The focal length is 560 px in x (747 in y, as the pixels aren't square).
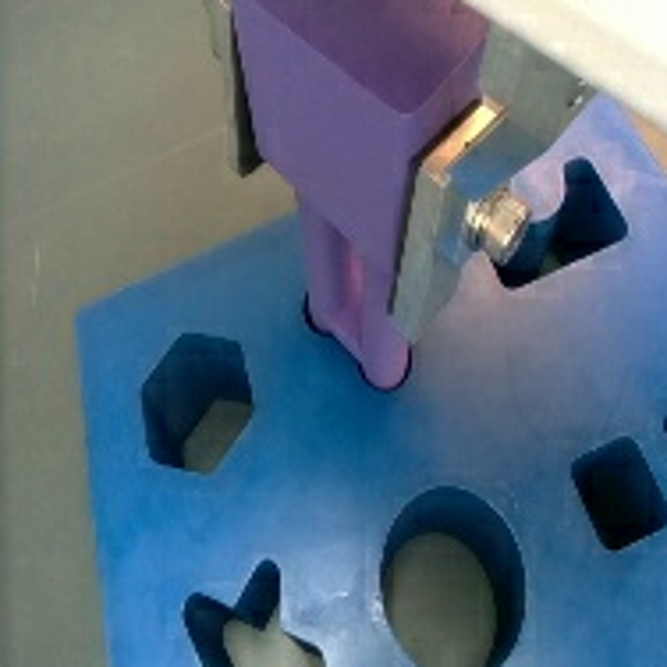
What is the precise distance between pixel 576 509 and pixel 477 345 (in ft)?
0.164

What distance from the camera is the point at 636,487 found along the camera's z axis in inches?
7.37

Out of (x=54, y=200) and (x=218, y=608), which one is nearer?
(x=218, y=608)

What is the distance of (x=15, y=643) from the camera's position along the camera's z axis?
0.721 feet

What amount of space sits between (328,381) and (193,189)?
14.3 centimetres

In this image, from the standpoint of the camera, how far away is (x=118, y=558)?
0.180 meters

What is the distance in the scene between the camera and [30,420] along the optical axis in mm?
255

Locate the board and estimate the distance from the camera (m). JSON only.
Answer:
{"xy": [282, 480], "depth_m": 0.185}

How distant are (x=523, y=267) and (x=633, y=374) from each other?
0.188 feet

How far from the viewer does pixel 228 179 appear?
11.69 inches

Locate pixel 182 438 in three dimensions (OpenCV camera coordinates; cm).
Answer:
(-6.5, 3.4, 23.7)

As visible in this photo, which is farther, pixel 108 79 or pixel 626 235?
pixel 108 79

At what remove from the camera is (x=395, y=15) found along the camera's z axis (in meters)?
0.120

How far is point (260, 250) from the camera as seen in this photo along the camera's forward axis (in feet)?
0.717

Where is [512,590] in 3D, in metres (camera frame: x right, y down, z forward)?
(0.058, 0.063, 0.184)

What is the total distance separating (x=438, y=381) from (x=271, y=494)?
0.064m

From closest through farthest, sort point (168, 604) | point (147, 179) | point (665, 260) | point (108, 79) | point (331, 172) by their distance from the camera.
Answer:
point (331, 172)
point (168, 604)
point (665, 260)
point (147, 179)
point (108, 79)

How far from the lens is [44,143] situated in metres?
0.319
